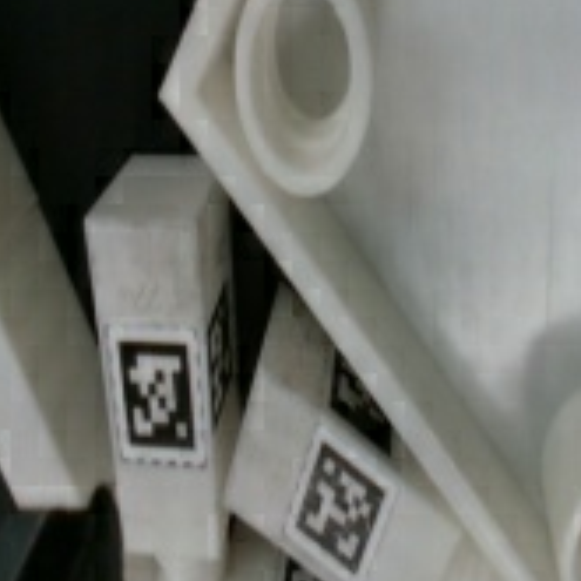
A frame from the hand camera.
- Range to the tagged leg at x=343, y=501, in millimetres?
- Roughly 162 millimetres from the viewpoint.
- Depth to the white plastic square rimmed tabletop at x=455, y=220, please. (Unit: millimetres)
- Roughly 162 millimetres from the viewpoint.
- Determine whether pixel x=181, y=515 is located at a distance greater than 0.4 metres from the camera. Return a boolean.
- false
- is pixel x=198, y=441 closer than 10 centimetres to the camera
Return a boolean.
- false
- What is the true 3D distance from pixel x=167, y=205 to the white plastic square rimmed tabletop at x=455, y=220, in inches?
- Roughly 3.3 inches in a straight line.
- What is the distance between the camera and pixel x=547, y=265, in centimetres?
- 16.0 centimetres from the camera.
